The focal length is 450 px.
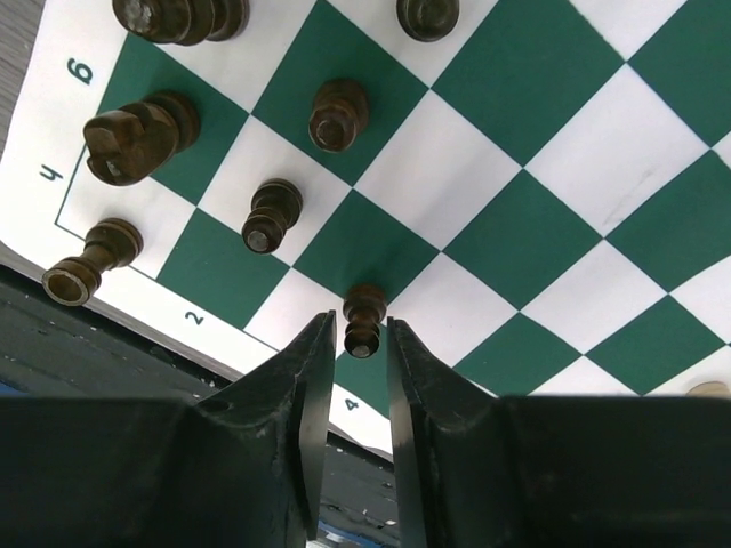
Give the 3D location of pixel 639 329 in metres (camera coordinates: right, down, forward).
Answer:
(0.100, 0.021, 0.164)

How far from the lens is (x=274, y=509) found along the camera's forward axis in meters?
0.063

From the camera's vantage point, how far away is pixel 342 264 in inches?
6.10

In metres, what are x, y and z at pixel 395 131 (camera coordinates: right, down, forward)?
(0.008, -0.041, 0.130)

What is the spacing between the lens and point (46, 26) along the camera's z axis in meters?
0.120

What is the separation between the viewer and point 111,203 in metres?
0.147

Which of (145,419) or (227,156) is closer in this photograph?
(145,419)

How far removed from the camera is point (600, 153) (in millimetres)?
130

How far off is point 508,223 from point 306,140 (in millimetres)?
68

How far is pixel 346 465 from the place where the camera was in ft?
0.715

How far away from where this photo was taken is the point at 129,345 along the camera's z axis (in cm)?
18.3

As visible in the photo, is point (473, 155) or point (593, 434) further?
point (473, 155)

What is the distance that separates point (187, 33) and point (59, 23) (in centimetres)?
5.5

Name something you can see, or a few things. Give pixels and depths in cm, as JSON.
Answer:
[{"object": "board", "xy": [514, 148], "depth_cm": 13.1}, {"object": "dark pawn", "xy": [364, 308], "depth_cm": 15.1}]

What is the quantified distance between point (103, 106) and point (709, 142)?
17.6 centimetres

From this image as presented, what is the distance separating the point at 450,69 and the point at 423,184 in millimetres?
33

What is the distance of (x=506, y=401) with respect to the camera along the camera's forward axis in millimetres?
35

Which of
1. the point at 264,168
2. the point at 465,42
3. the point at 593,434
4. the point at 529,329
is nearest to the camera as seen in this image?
the point at 593,434
